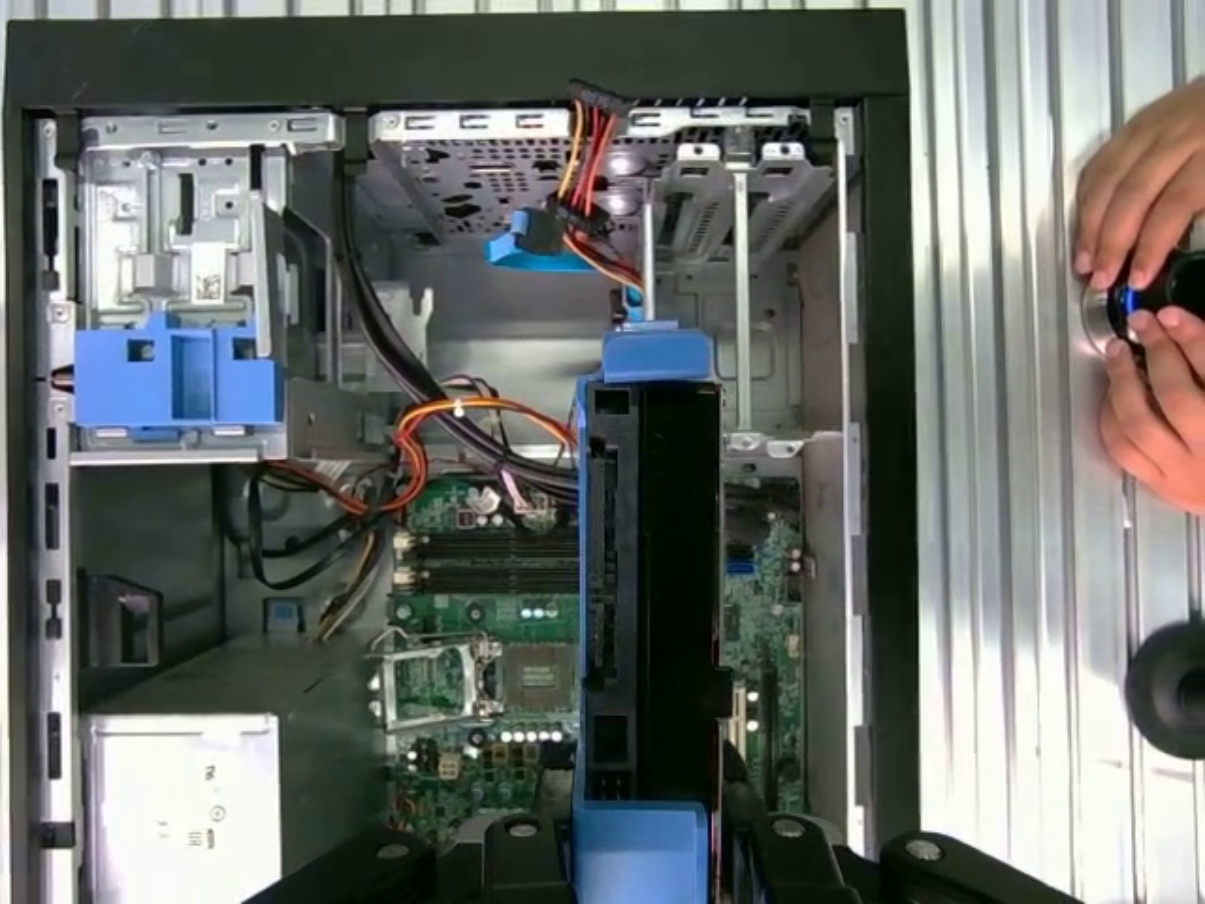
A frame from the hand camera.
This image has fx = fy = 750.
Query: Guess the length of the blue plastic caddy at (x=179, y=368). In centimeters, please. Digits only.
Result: 8.2
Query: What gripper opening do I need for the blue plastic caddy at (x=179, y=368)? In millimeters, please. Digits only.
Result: 43
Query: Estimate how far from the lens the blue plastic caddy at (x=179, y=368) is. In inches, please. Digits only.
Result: 11.7
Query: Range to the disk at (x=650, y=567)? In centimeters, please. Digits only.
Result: 12.9
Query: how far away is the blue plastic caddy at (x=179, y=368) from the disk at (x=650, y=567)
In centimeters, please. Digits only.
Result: 25.0
